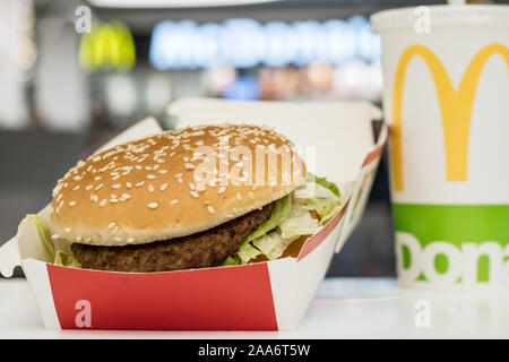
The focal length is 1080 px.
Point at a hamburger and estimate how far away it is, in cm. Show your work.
Position in the image: (188, 201)
Opposite edges: (50, 217), (335, 186)
Size in the image = sqrt((335 - 50)^2 + (217 - 186)^2) = 287 px
Real size ≈ 11.4 cm
Depth = focal length * real size / size in the image = 1080 * 11.4 / 287 = 42.9 cm
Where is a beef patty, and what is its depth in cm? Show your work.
Position in the image: (175, 248)
Opposite edges: (83, 266), (268, 216)
Size in the image = sqrt((268 - 83)^2 + (266 - 216)^2) = 192 px
Real size ≈ 7.5 cm
Depth = focal length * real size / size in the image = 1080 * 7.5 / 192 = 42.2 cm
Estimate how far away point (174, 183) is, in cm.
42.0
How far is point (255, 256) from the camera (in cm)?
42.8
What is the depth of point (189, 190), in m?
0.42
